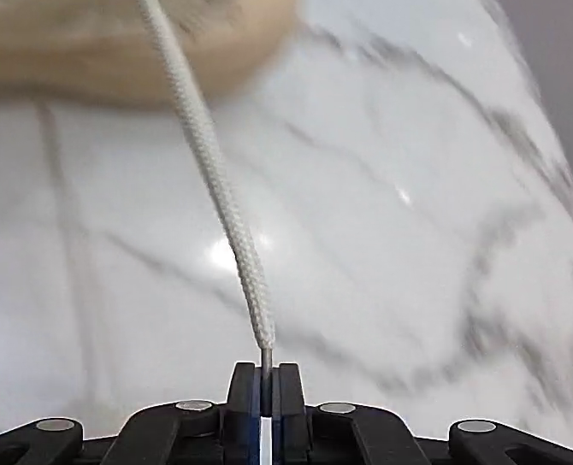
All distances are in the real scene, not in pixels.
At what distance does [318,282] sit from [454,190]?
145 mm

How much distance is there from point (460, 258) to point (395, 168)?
73 mm

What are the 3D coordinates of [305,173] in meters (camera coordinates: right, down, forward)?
(0.010, -0.031, 0.330)

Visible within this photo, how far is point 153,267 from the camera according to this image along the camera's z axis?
0.262 metres

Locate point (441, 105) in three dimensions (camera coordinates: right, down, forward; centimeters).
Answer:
(10.7, -8.7, 42.9)

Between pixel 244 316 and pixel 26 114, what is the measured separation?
0.128 meters

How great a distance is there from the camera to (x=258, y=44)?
0.853 ft

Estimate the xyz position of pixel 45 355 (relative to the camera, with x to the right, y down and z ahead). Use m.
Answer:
(-0.089, 0.046, 0.223)

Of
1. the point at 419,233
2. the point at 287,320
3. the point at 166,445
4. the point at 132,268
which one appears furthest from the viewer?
the point at 419,233

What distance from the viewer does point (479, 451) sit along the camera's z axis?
3.41 inches

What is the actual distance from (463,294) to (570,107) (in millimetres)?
1165

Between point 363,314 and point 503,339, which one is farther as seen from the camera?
point 503,339

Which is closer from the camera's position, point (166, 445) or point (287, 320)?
point (166, 445)

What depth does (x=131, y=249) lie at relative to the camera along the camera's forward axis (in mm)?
257

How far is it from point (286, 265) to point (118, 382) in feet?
0.338

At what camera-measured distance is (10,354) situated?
215 mm

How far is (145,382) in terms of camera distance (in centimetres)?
24.6

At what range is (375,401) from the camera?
32.0cm

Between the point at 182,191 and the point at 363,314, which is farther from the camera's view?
the point at 363,314

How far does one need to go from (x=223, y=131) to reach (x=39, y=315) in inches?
5.01

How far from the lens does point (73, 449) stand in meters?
0.090

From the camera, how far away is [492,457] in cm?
8.4

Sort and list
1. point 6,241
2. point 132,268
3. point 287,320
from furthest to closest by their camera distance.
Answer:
point 287,320 > point 132,268 > point 6,241
